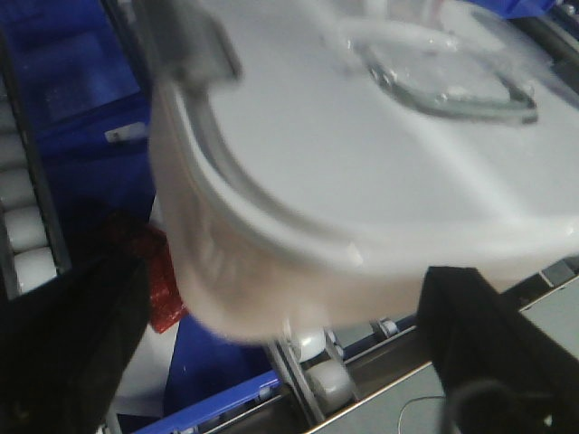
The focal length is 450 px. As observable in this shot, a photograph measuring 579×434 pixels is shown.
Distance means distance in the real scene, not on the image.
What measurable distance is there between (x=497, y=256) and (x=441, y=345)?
92mm

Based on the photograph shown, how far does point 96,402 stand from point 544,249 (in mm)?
176

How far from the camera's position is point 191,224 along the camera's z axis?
176 mm

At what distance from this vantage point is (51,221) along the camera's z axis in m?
0.32

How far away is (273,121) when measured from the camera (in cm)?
17.8

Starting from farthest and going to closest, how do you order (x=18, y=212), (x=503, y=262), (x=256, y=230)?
(x=18, y=212)
(x=503, y=262)
(x=256, y=230)

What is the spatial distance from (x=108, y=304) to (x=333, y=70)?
0.16 m

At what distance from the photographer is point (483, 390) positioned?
77 millimetres

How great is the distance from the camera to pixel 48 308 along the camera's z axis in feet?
0.28

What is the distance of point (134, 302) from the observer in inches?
4.15

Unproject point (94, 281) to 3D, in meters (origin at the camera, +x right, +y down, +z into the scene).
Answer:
(-0.040, 0.019, 0.099)

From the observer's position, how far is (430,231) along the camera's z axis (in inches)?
6.41

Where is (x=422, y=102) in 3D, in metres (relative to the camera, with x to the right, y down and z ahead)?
(0.071, -0.045, 0.212)

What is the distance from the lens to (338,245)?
0.492ft

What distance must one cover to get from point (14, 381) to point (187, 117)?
0.392ft

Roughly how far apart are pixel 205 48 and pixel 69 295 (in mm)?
130

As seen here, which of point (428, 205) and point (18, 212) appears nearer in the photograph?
point (428, 205)

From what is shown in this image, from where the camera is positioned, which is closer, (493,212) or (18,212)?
(493,212)

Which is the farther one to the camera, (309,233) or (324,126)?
(324,126)

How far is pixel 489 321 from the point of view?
87mm

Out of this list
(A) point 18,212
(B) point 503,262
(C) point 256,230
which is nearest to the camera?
(C) point 256,230

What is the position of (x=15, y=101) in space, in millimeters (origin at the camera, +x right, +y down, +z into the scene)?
(-205, -77, 357)

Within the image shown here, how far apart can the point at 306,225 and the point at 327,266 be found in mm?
15
